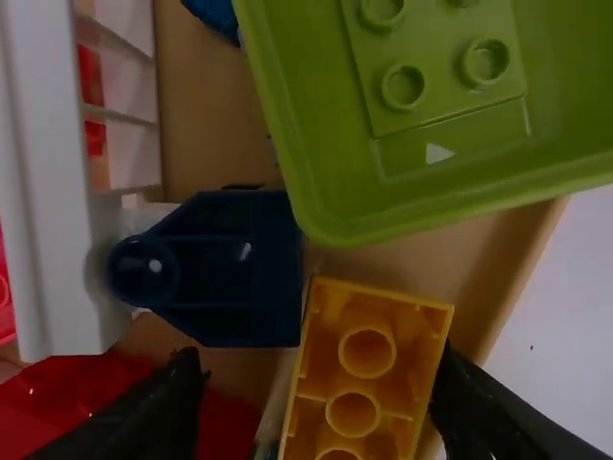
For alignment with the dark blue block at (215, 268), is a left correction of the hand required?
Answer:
Yes.
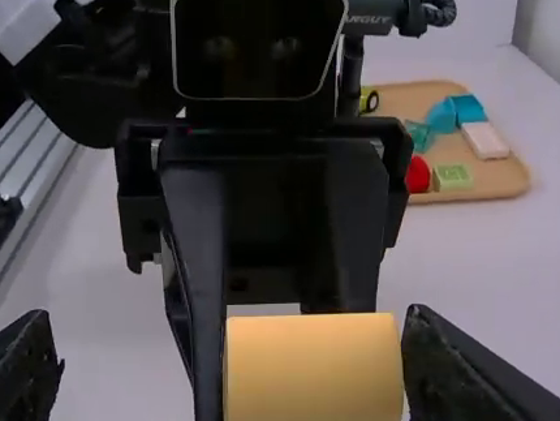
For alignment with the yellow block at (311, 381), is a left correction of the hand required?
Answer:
No.
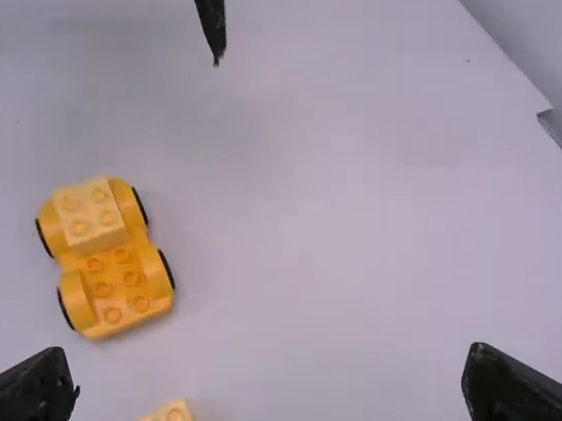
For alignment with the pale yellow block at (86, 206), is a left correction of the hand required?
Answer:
Yes.
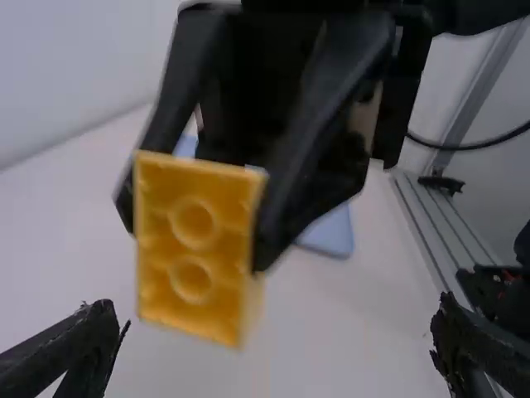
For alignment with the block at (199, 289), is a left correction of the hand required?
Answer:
Yes.
